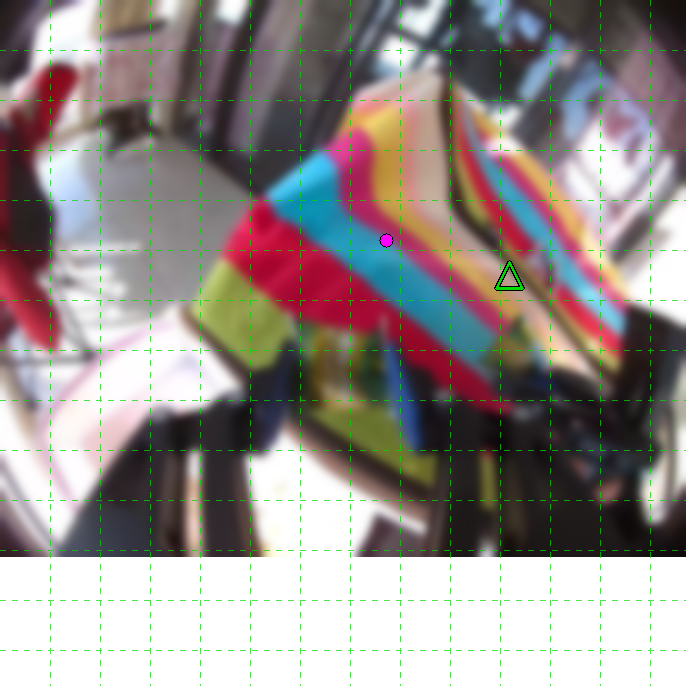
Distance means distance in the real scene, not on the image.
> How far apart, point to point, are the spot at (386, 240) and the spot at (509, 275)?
242 mm
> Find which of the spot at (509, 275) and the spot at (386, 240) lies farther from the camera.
the spot at (509, 275)
